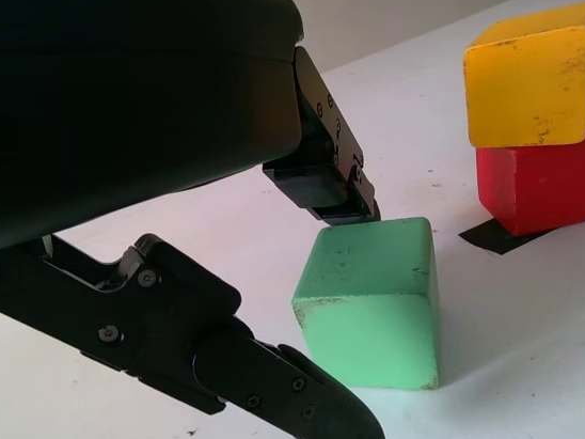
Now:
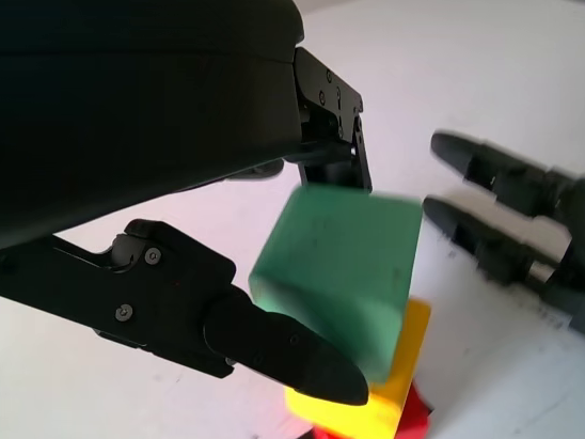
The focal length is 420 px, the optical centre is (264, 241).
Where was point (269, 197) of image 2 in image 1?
[409, 112]
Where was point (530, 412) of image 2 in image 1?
out of view
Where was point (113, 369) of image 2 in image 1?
[286, 216]
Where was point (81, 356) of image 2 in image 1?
[257, 215]
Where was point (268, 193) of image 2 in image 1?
[408, 111]
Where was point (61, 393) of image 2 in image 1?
[243, 235]
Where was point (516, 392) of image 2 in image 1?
out of view
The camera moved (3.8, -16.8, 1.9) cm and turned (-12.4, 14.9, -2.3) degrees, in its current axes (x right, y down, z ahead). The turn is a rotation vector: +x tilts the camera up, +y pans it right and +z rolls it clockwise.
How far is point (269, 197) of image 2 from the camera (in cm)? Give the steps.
In image 1: (409, 112)
Lens distortion: small
Corrected for the turn = (409, 112) rotated by (12.4, -14.9, 2.3) degrees = (309, 19)
Disparity in y = 19 − 197 = -178 px
Pixels from centre = 19 − 241 = -222 px
Depth = (focal length × move down − pixels from centre × move ahead) ÷ disparity = (420 × (-16.8) − (-222) × 1.9) ÷ (-178) = (-7056 − (-421.8)) ÷ (-178) = -6634.2 ÷ (-178) = 37.3 cm
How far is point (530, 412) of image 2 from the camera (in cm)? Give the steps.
In image 1: out of view, so can't triangulate
Depth ≈ 22.9 cm
